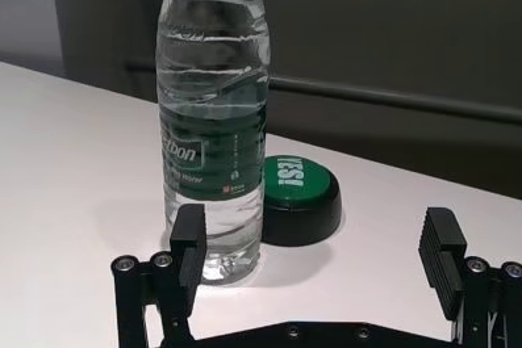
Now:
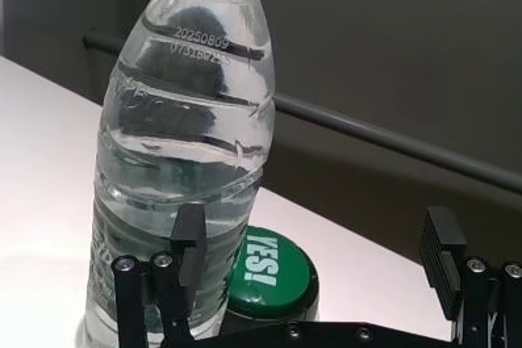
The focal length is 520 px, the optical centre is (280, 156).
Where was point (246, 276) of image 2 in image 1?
[279, 182]
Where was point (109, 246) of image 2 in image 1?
[174, 140]
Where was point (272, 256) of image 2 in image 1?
[298, 168]
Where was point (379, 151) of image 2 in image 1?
[401, 120]
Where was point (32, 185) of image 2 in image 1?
[108, 159]
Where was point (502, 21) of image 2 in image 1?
out of view
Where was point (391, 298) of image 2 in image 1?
[405, 200]
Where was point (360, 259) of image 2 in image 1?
[377, 177]
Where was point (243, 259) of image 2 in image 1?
[276, 172]
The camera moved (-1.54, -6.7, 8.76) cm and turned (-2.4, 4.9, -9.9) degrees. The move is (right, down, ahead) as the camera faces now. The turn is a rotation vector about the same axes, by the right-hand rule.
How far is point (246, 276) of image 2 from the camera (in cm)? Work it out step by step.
In image 1: (279, 182)
Lens distortion: small
Corrected for the turn = (279, 182) rotated by (2.4, -4.9, 9.9) degrees = (232, 156)
Shift in y = 156 - 276 = -120 px
Pixels from centre = 156 - 156 = 0 px
Depth = (focal length × move down - pixels from centre × move ahead) / shift = (520 × (-6.7) - 0 × 8.76) / (-120) = (-3484 - 0) / (-120) = -3484 / (-120) = 29.0 cm
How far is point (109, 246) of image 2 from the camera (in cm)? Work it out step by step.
In image 1: (174, 140)
Lens distortion: small
Corrected for the turn = (174, 140) rotated by (2.4, -4.9, 9.9) degrees = (133, 95)
Shift in y = 95 - 246 = -151 px
Pixels from centre = 95 - 156 = -61 px
Depth = (focal length × move down - pixels from centre × move ahead) / shift = (520 × (-6.7) - (-61) × 8.76) / (-151) = (-3484 - (-534.36)) / (-151) = -2949.64 / (-151) = 19.5 cm
